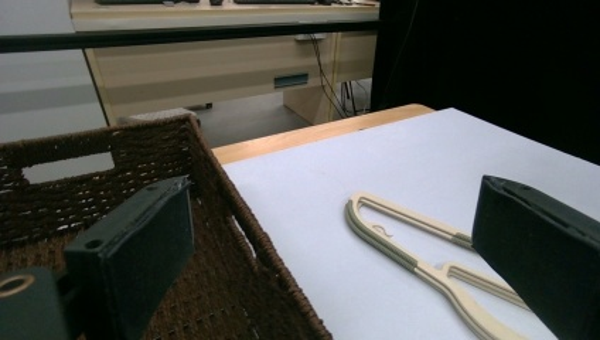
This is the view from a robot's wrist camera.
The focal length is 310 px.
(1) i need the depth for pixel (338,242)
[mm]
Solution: 360 millimetres
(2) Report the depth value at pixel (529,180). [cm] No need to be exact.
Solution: 49 centimetres
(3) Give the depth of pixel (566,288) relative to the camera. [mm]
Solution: 64 millimetres
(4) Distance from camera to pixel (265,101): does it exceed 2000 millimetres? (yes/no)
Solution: Yes
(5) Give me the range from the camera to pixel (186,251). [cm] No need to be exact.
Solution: 9 centimetres
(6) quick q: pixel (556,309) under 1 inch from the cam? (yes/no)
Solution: No
